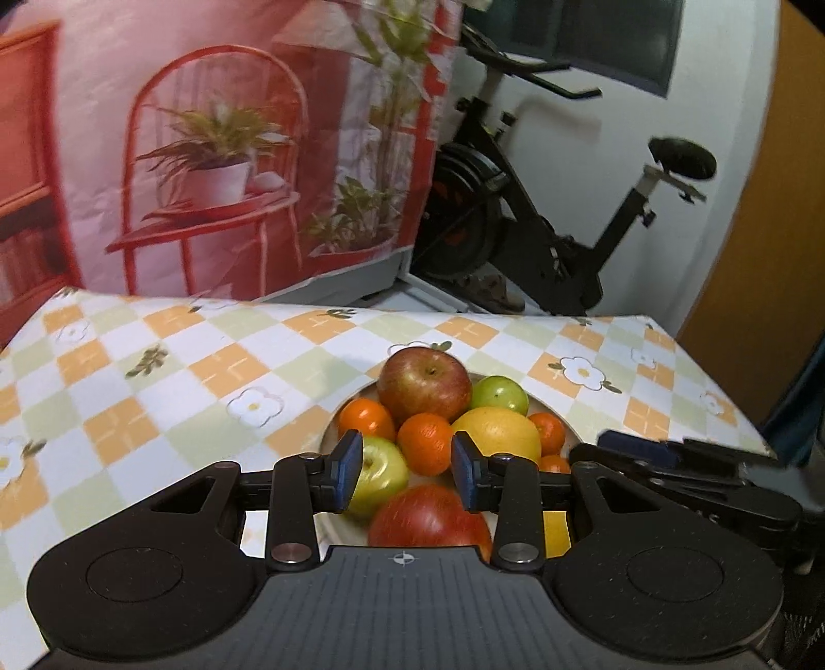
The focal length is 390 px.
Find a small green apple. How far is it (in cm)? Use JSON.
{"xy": [498, 392], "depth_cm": 27.4}
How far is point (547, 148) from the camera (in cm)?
122.8
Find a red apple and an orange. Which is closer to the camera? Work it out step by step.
Red apple: pixel (423, 384), depth: about 25.0 cm
Orange: pixel (425, 442), depth: about 22.0 cm
Comparison: 22.0 < 25.0
Answer: orange
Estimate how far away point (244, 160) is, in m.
0.677
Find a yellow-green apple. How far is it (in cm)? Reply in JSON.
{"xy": [376, 476], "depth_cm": 20.5}
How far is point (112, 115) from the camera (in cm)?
40.7
